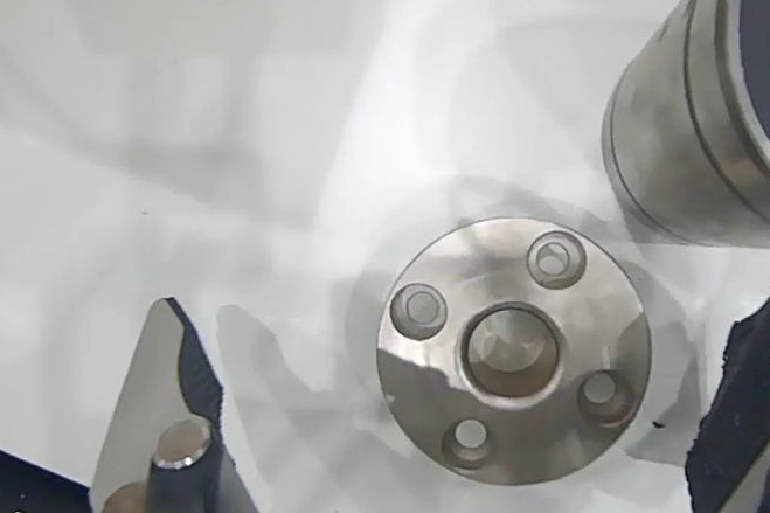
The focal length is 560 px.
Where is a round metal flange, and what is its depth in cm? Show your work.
Location: (512, 335)
Endpoints: (377, 351), (650, 351)
Size in pixels = 650 - 377 = 273 px
Actual size ≈ 5.6 cm
Distance from the camera = focal length × actual size / size in pixels = 560 × 5.6 / 273 = 11.5 cm
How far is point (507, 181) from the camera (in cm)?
13.5
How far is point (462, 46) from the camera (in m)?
0.134
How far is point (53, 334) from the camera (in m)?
0.146
